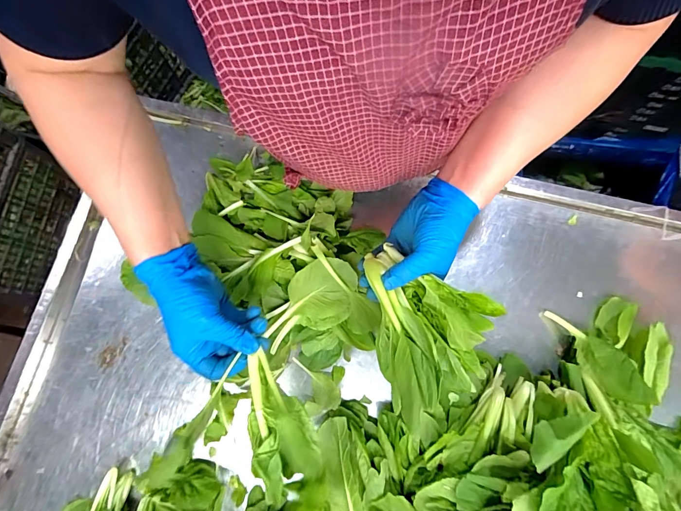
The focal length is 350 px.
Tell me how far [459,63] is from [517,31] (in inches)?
1.44

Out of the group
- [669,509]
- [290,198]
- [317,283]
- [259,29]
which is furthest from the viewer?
[290,198]

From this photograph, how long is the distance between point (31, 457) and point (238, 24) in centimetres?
60.0

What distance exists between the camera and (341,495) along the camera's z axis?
1.484ft

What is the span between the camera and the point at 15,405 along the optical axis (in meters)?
0.477

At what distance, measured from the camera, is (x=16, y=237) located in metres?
0.997

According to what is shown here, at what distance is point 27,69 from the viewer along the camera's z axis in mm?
301

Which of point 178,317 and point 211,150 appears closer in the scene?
point 178,317

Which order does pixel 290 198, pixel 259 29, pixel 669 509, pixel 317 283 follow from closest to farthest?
pixel 259 29, pixel 669 509, pixel 317 283, pixel 290 198

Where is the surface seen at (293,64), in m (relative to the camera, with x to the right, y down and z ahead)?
(-0.032, -0.132, 0.243)

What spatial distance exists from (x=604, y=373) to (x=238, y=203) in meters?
0.538

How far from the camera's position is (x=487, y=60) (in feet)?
0.785

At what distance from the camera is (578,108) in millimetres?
327

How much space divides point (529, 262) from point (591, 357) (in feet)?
0.479

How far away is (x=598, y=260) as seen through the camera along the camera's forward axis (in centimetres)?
53.0

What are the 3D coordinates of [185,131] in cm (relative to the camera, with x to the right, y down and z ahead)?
(-24.5, -19.7, 56.1)

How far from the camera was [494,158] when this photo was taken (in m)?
0.348

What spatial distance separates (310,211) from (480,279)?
0.893 ft

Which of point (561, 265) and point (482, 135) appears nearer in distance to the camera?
point (482, 135)

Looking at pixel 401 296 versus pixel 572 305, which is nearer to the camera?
pixel 401 296

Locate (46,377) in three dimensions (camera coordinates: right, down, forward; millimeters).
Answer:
(-417, 173, 501)

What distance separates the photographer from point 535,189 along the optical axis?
1.734 feet

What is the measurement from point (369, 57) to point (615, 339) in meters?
0.497
